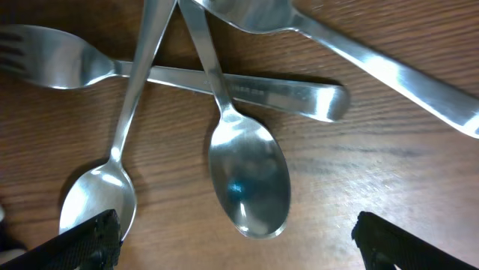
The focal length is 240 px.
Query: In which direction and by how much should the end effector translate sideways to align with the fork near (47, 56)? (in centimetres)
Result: left 9.8 centimetres
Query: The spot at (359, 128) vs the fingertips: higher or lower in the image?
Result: higher
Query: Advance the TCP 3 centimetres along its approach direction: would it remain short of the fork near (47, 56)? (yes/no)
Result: yes
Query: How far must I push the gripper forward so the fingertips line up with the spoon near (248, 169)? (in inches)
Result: about 1.5 inches
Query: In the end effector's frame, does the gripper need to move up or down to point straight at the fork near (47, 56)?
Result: up
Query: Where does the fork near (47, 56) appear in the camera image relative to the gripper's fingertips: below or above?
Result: above
